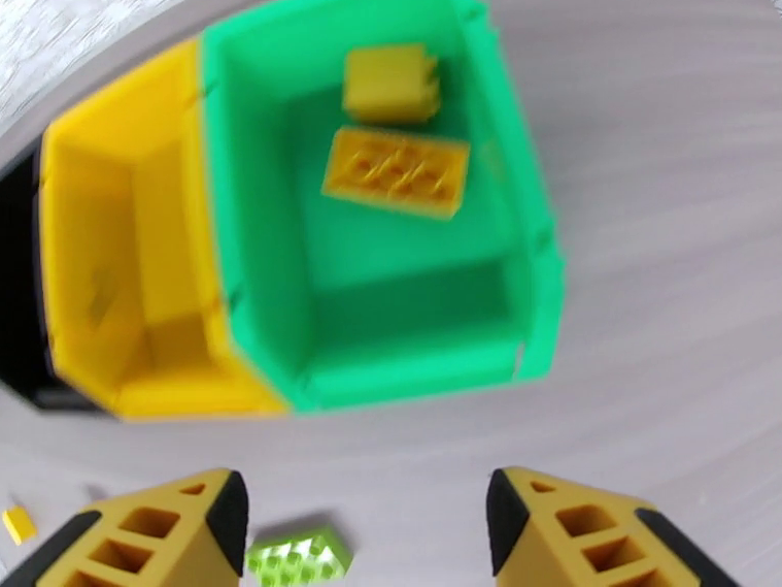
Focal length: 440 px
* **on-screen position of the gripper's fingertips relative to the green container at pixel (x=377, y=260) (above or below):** below
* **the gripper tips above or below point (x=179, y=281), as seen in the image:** below
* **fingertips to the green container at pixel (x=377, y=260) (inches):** 5.6
